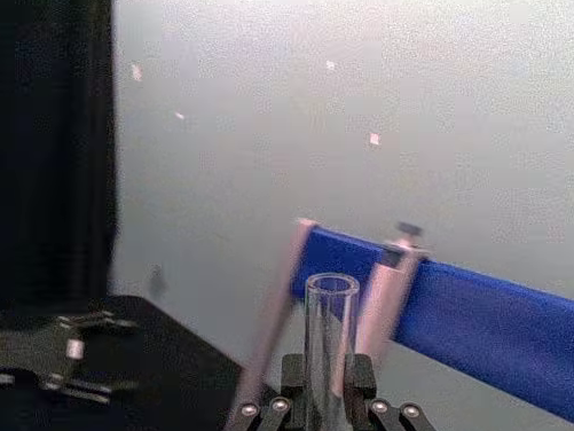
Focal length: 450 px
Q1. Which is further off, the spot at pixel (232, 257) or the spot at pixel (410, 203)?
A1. spot at pixel (232, 257)

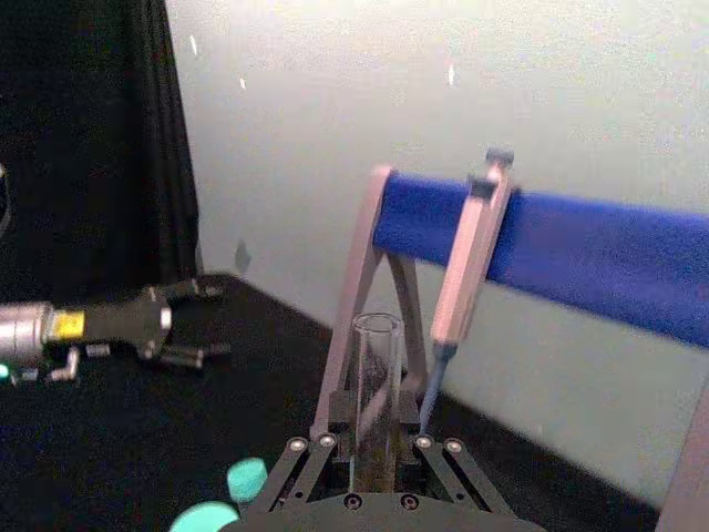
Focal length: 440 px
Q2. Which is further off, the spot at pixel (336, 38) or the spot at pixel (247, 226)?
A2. spot at pixel (247, 226)

